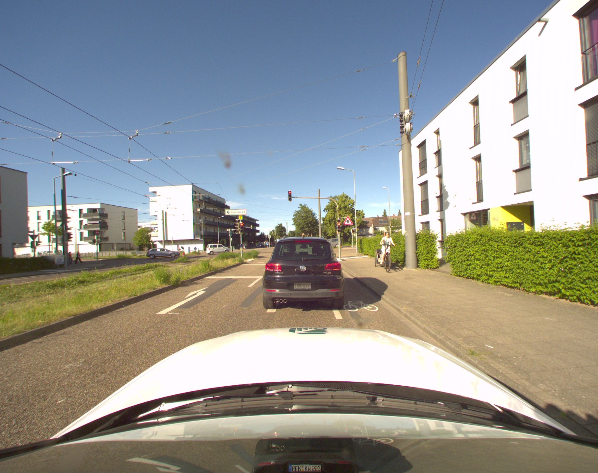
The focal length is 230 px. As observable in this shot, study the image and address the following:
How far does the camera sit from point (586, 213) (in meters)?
7.12

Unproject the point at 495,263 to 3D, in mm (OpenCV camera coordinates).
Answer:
(5476, 734, 6350)

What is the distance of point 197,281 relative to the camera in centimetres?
923

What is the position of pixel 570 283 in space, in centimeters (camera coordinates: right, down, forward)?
(544, 94, 453)

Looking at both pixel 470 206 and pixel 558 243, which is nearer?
pixel 558 243

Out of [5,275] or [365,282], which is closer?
[365,282]

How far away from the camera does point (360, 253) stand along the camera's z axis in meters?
22.2

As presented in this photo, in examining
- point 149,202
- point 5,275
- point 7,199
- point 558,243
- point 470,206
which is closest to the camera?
point 558,243

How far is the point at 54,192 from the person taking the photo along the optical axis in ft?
73.2

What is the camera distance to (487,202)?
1083 centimetres

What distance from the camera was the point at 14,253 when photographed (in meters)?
21.7

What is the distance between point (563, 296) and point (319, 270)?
5331mm

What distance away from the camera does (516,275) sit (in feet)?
18.9

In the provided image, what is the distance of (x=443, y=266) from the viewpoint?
10313 millimetres

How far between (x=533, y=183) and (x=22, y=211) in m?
37.3

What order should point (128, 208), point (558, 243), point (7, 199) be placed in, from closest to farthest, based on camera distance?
1. point (558, 243)
2. point (7, 199)
3. point (128, 208)

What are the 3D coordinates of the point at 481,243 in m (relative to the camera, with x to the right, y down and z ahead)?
(5.40, 0.21, 6.76)

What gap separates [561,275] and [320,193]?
159 feet

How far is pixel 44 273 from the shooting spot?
1821cm

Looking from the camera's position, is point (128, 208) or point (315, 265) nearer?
point (315, 265)

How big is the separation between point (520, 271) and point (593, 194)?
4375 millimetres

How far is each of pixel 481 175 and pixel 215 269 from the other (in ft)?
46.5

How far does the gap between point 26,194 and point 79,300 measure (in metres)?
26.9
